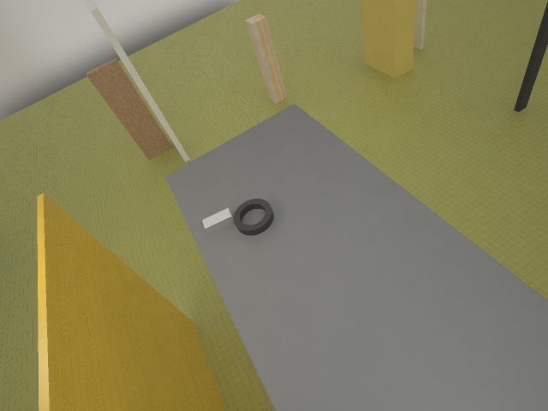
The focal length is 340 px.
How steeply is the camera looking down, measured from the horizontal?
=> 48°
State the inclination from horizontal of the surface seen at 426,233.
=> 0°
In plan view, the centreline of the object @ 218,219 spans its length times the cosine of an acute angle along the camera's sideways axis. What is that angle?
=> 21°
